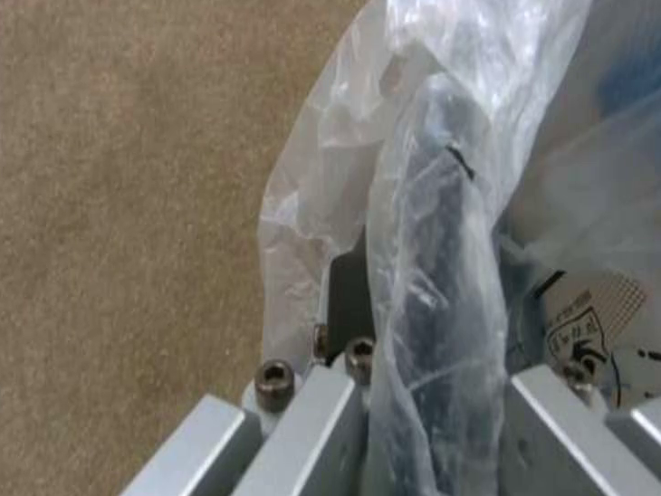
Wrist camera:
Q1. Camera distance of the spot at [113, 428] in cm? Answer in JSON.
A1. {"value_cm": 33.3}

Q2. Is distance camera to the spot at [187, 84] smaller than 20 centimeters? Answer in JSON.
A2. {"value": false}

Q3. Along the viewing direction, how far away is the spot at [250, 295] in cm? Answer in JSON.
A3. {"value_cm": 38.5}

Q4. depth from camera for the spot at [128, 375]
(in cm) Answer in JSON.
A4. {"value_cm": 34.5}

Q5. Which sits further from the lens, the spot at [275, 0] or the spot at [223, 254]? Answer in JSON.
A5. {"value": "spot at [275, 0]"}

